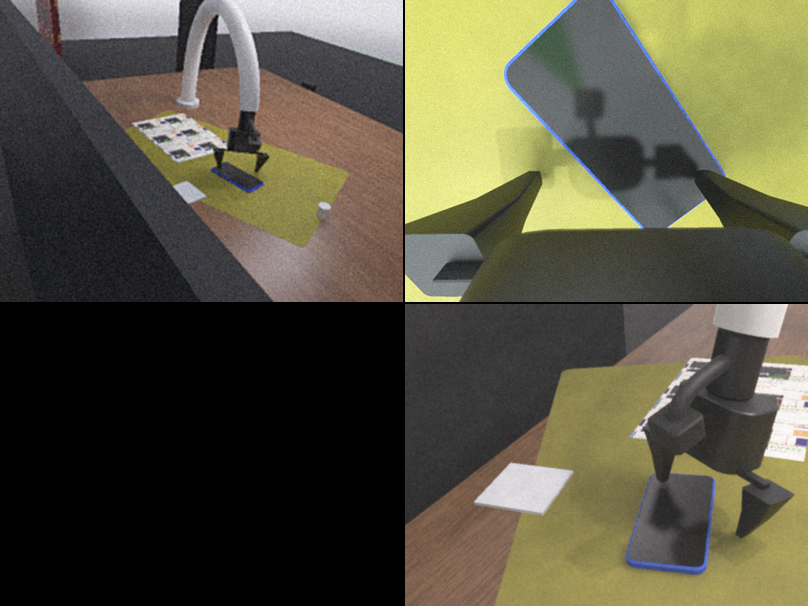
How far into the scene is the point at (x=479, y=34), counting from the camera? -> 8.7 centimeters
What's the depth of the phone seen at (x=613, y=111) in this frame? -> 9.6 centimeters
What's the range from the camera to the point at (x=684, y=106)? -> 10.7 centimeters
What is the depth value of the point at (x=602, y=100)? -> 9.4 centimeters
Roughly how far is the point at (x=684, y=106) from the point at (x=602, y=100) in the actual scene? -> 5.4 centimeters
